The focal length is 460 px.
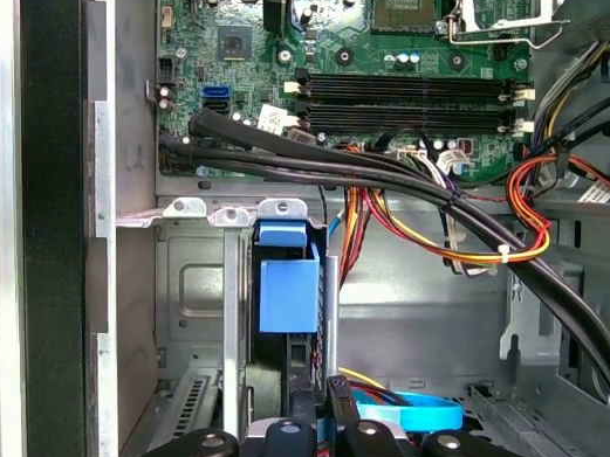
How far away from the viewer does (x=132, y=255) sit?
0.26m

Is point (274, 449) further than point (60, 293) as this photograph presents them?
No

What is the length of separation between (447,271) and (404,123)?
11.3 cm

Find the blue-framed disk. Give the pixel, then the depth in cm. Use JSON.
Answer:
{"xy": [289, 293], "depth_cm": 16.6}

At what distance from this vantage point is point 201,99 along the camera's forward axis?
0.966 feet

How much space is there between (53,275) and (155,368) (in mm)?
178

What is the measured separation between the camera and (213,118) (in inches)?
9.36

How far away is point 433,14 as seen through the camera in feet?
0.99

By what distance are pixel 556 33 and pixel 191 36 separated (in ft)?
0.76

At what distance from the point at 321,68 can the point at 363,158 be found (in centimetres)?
9.1

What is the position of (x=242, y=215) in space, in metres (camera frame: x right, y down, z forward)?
(-0.022, -0.005, 0.162)

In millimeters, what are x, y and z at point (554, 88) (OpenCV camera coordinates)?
(167, -94, 310)

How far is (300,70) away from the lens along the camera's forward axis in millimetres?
280

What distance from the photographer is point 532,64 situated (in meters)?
0.32

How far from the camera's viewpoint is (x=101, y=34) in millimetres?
145

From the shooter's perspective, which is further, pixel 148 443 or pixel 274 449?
pixel 148 443

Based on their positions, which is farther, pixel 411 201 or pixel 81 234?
pixel 411 201

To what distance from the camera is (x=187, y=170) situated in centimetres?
29.5
